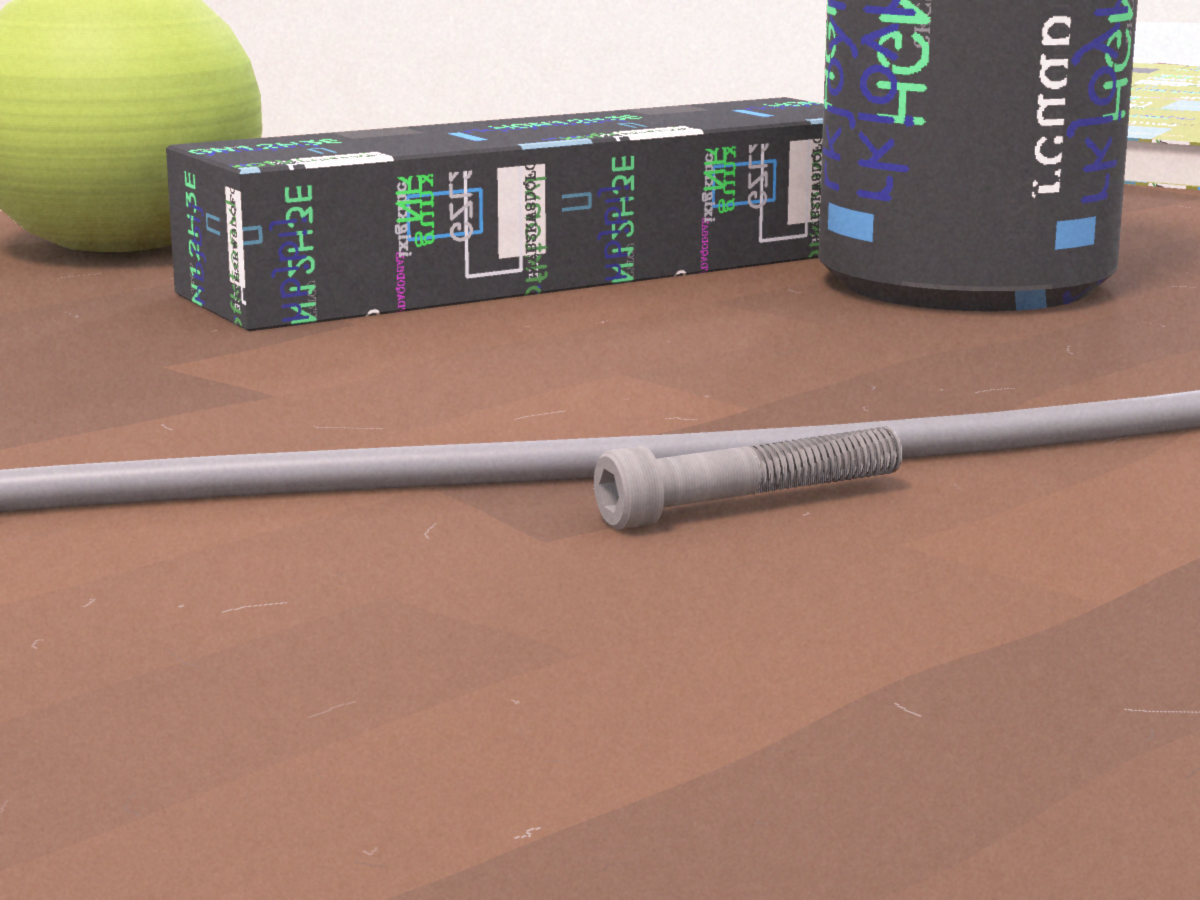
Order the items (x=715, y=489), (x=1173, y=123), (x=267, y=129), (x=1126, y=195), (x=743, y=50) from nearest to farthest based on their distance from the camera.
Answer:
1. (x=715, y=489)
2. (x=1126, y=195)
3. (x=1173, y=123)
4. (x=743, y=50)
5. (x=267, y=129)

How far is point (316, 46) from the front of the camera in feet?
9.893

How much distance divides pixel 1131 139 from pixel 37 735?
47.0cm

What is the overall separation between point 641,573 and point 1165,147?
388 mm

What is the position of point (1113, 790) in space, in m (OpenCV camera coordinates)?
(0.058, 0.038, 0.229)

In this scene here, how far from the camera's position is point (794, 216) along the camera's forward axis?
512 mm

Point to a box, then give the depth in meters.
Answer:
[490, 208], 0.465 meters

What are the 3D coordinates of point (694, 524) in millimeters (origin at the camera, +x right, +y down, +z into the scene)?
(15, 12, 317)

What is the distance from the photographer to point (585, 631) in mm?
274

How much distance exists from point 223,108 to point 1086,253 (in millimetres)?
212

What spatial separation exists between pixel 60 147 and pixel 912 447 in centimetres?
24.1

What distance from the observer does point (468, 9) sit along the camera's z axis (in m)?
2.948

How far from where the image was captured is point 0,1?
3.107 m

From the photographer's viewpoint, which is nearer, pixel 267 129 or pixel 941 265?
pixel 941 265

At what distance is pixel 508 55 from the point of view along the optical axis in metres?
2.955

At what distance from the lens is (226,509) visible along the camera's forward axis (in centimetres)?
32.4

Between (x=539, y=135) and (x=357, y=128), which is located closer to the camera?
(x=539, y=135)

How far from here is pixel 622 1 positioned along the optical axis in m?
2.895
